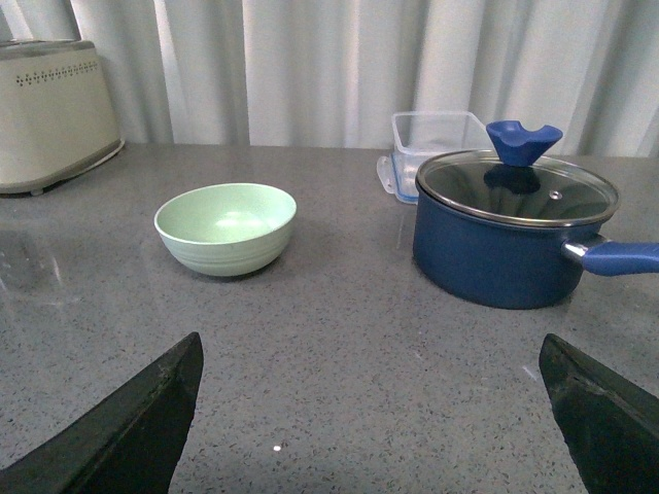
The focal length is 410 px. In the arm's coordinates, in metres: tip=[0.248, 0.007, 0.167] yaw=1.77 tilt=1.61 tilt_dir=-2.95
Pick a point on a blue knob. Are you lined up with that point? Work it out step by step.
Blue knob: at (524, 139)
Going straight down, the gripper lands: below the image
Gap right in the image ≈ 0.153 m
Gap up in the image ≈ 0.264 m
Image right, in the arm's axes = (cos(yaw), sin(yaw)) = (cos(1.77), sin(1.77)) = (-0.198, 0.980)
Image up, in the arm's axes = (-sin(yaw), cos(yaw)) = (-0.980, -0.198)
Move = gap right * image right + gap up * image up = 0.153 * (-0.198, 0.980) + 0.264 * (-0.980, -0.198) = (-0.289, 0.098) m
Target = tip + move = (0.248, 0.007) + (-0.289, 0.098) = (-0.041, 0.105) m
Length of the move = sqrt((-0.289)^2 + 0.098^2) = 0.305 m
Lined up (within 0.02 m)? 0.305 >= 0.02, so no
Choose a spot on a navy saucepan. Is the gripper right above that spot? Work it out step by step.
Navy saucepan: at (505, 252)
Going straight down, the gripper lands: below the image
Gap right in the image ≈ 0.127 m
Gap up in the image ≈ 0.207 m
Image right, in the arm's axes = (cos(yaw), sin(yaw)) = (cos(1.77), sin(1.77)) = (-0.198, 0.980)
Image up, in the arm's axes = (-sin(yaw), cos(yaw)) = (-0.980, -0.198)
Move = gap right * image right + gap up * image up = 0.127 * (-0.198, 0.980) + 0.207 * (-0.980, -0.198) = (-0.228, 0.083) m
Target = tip + move = (0.248, 0.007) + (-0.228, 0.083) = (0.020, 0.090) m
Length of the move = sqrt((-0.228)^2 + 0.083^2) = 0.243 m
Lined up (within 0.02 m)? 0.243 >= 0.02, so no
